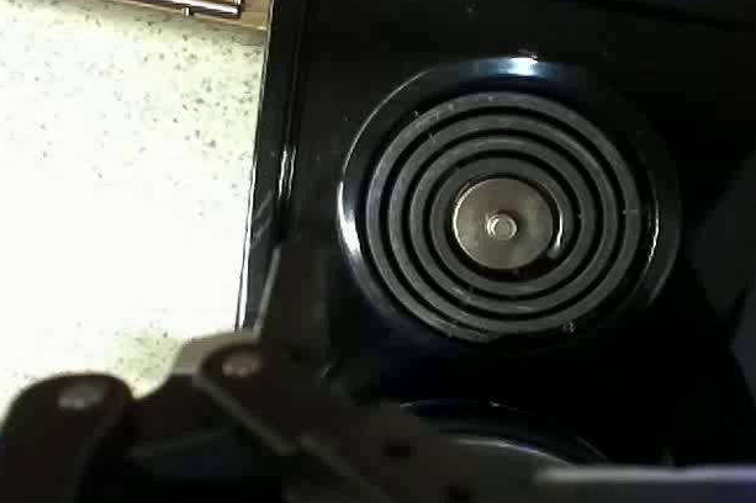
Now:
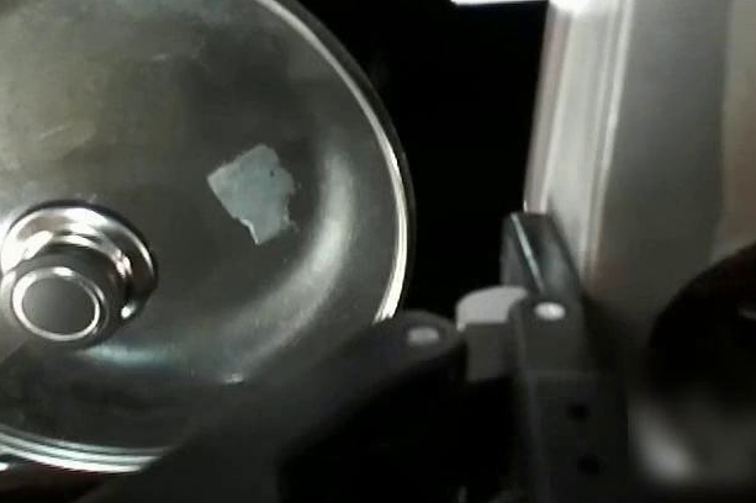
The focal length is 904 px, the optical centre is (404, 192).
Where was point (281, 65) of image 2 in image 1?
out of view
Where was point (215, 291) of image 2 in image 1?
out of view
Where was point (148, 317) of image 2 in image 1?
out of view
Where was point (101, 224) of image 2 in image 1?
out of view
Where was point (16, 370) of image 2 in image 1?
out of view
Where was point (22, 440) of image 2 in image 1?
out of view
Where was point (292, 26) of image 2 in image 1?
out of view
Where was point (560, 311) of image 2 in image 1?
on the gripper
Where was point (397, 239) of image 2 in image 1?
out of view
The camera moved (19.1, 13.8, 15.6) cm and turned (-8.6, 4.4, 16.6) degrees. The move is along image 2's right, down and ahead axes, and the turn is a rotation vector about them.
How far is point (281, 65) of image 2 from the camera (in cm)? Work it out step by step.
Match in image 1: out of view, so can't triangulate
Depth by eye ≈ 39.2 cm
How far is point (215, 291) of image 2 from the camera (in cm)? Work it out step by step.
Match in image 1: out of view, so can't triangulate
Depth by eye ≈ 45.3 cm
